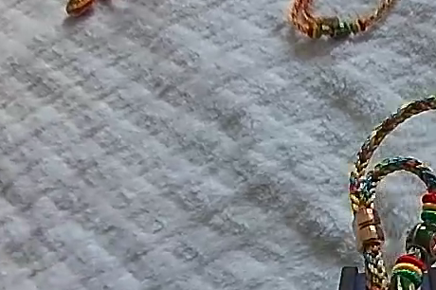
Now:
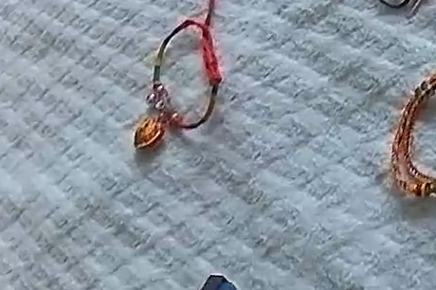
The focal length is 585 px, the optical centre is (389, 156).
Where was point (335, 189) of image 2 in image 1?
[235, 37]
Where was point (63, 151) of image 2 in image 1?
[0, 28]
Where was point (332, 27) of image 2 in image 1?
out of view
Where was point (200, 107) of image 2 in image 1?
out of view
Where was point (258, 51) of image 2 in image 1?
out of view
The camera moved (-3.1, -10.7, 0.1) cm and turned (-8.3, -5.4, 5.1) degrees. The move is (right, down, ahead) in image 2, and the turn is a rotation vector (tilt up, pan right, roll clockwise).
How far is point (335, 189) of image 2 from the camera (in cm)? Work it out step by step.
In image 1: (235, 37)
Lens distortion: too large to triangulate
Depth ≈ 27.0 cm
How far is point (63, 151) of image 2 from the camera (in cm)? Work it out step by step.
In image 1: (0, 28)
Lens distortion: too large to triangulate
Depth ≈ 32.7 cm
